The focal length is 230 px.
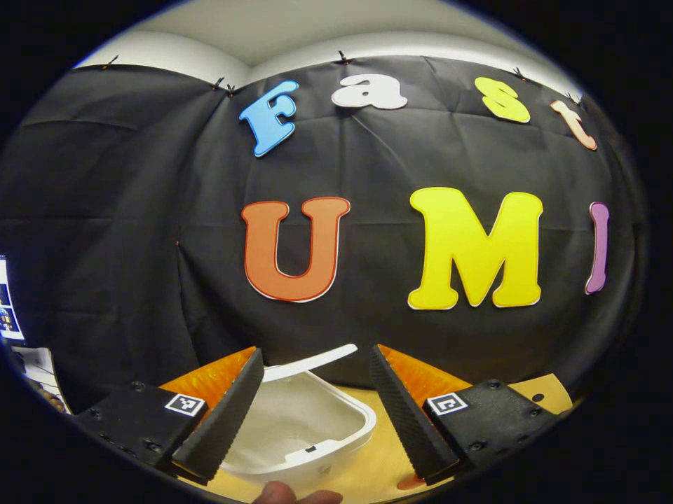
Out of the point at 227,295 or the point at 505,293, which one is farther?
the point at 227,295

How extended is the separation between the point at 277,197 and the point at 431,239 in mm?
414

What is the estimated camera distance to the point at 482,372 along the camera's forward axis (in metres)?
0.419

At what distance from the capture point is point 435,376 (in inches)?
3.60

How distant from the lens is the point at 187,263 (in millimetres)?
607

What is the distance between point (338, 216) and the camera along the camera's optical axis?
0.529 meters

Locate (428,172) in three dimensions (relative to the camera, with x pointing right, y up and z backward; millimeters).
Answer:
(222, 216, -476)

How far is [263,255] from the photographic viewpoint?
0.575 meters

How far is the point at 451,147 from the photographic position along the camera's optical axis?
0.457 meters

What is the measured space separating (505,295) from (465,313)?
4.42 inches

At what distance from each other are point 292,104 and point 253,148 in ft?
0.704

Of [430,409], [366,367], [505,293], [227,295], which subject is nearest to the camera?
[430,409]

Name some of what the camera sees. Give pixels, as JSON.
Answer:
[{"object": "lit screen", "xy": [2, 297]}, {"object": "white desktop bin", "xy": [303, 428]}]

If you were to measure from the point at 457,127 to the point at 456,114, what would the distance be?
0.059 metres

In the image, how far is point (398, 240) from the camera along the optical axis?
1.596 feet

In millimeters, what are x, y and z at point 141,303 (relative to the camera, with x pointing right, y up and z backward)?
(-615, -181, -496)

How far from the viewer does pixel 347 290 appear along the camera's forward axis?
0.513m
